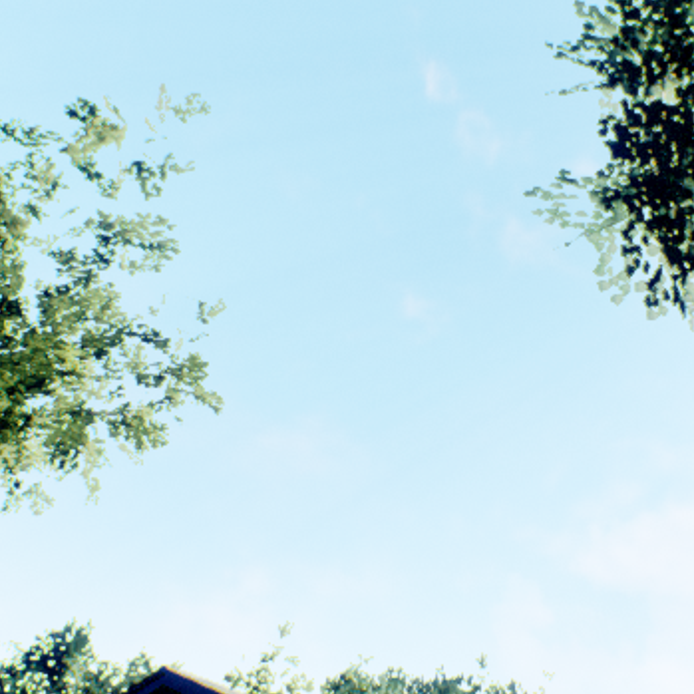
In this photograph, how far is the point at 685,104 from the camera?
1178cm

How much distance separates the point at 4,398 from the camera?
13.8 metres

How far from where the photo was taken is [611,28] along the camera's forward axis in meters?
17.3

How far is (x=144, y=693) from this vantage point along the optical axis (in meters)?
9.51

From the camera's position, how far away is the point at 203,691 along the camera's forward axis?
8.65 metres
